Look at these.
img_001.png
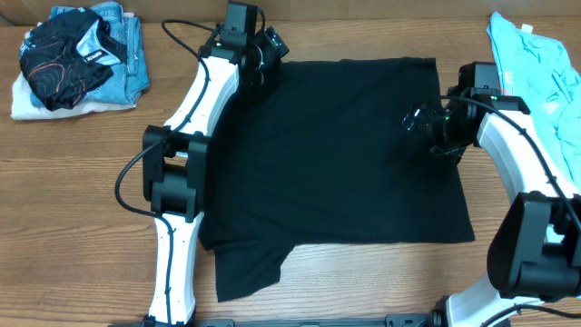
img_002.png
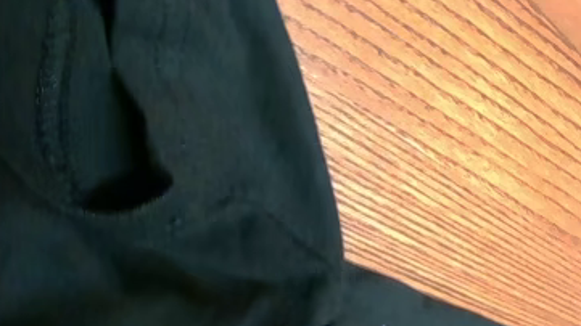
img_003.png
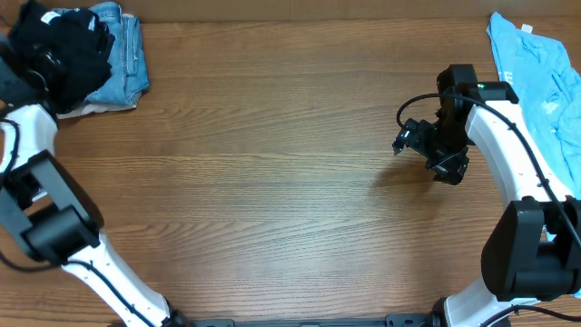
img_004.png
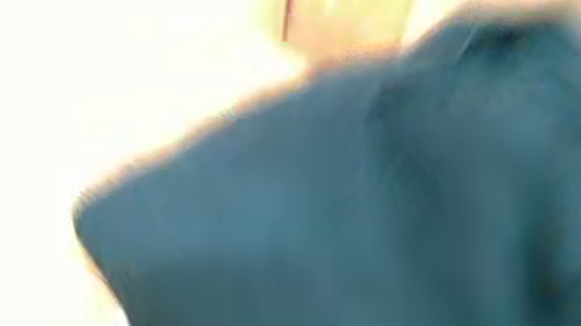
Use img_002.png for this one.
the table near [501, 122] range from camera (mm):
207
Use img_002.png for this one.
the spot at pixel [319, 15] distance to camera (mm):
167
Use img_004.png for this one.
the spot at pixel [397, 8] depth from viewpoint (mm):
317
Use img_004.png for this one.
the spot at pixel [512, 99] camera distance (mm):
164
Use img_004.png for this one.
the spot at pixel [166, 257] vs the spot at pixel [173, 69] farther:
spot at pixel [173, 69]
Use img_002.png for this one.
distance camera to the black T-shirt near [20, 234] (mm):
127
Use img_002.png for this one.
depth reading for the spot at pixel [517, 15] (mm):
210
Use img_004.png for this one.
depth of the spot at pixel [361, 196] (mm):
139
